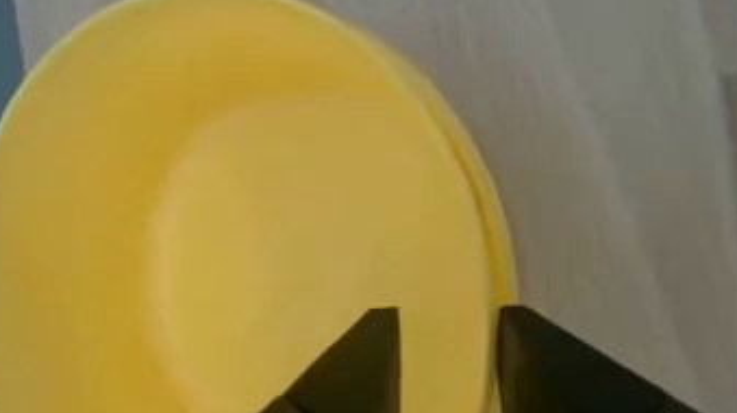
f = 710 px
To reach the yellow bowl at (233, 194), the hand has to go left.
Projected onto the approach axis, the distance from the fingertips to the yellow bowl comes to 70 millimetres.
